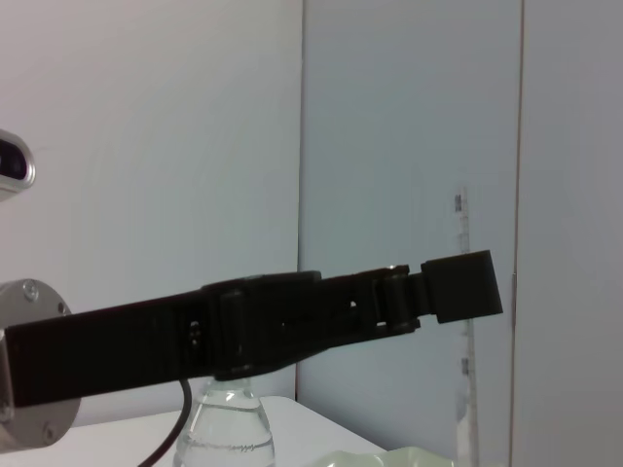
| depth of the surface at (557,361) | 48.9 cm |
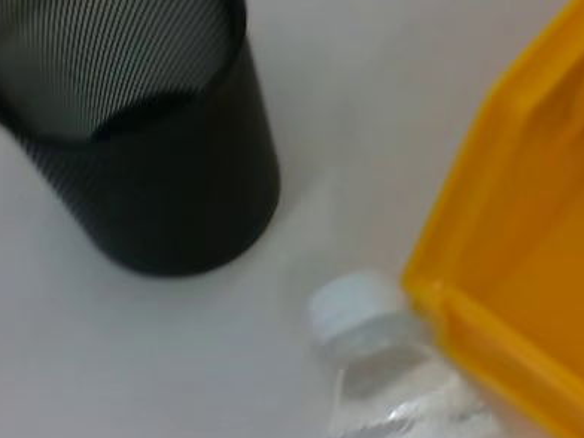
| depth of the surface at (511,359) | 25.6 cm |
